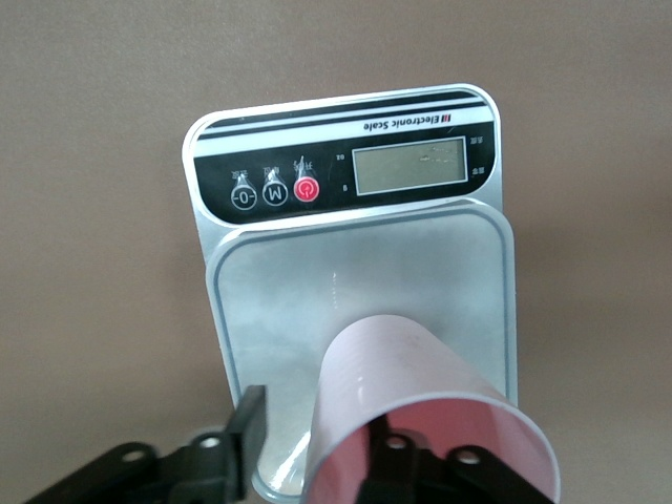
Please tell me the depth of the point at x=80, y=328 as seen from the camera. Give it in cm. 21.7 cm.
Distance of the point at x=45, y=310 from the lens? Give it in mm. 213 mm.
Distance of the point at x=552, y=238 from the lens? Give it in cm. 23.3 cm.
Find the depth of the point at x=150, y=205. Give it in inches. 8.1 in.
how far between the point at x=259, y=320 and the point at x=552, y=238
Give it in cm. 17.0 cm.
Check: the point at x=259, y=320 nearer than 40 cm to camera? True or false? True.
